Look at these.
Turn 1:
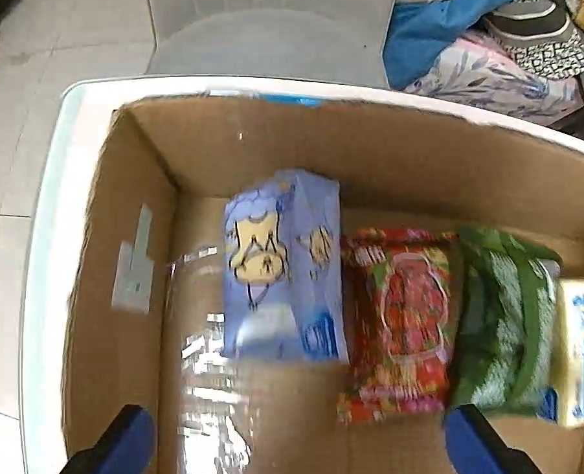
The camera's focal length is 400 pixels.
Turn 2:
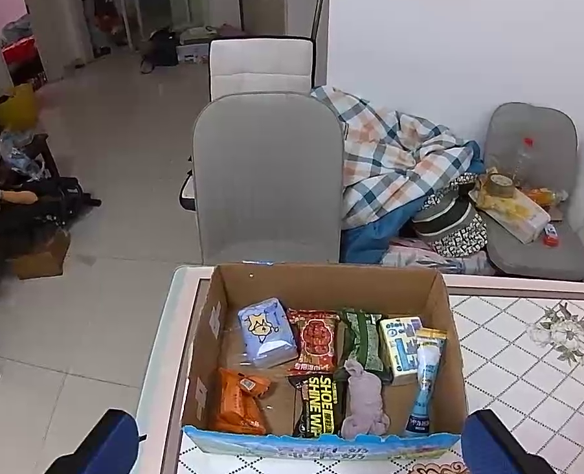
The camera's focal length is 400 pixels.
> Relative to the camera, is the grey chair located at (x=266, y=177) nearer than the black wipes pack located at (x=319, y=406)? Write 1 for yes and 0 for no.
0
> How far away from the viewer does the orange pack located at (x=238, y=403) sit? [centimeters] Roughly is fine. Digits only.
48
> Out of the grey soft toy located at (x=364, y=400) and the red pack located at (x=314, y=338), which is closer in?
grey soft toy
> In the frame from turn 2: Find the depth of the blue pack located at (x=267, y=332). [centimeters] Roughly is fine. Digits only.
57
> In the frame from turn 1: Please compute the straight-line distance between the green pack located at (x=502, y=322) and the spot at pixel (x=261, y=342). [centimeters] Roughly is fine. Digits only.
14
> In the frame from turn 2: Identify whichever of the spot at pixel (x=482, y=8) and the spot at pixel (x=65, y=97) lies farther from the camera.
spot at pixel (x=65, y=97)
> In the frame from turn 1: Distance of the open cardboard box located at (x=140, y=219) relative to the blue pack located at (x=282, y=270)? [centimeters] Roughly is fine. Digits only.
8
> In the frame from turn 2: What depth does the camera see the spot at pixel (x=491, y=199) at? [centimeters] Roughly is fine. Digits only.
121
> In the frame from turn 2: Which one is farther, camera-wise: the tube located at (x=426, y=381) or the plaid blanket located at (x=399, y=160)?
plaid blanket
